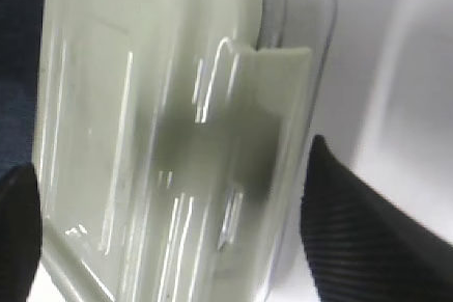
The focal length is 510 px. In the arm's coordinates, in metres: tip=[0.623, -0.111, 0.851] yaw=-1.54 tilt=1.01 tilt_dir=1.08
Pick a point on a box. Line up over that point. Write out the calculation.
Box: pixel (166, 165)
Going straight down, the gripper lands at: (189, 188)
Gap right in the image ~ -0.007 m
Gap up in the image ~ 0.005 m
Image right, in the arm's axes = (cos(yaw), sin(yaw)) = (cos(-1.54), sin(-1.54)) = (0.031, -1.000)
Image up, in the arm's axes = (-sin(yaw), cos(yaw)) = (1.000, 0.031)
Move = gap right * image right + gap up * image up = -0.007 * (0.031, -1.000) + 0.005 * (1.000, 0.031) = (0.005, 0.007) m
Target = tip + move = (0.623, -0.111) + (0.005, 0.007) = (0.628, -0.104) m
Distance to move = sqrt(0.005**2 + 0.007**2) = 0.009 m
Lined up before the move (within 0.02 m)? 0.009 < 0.02, so yes
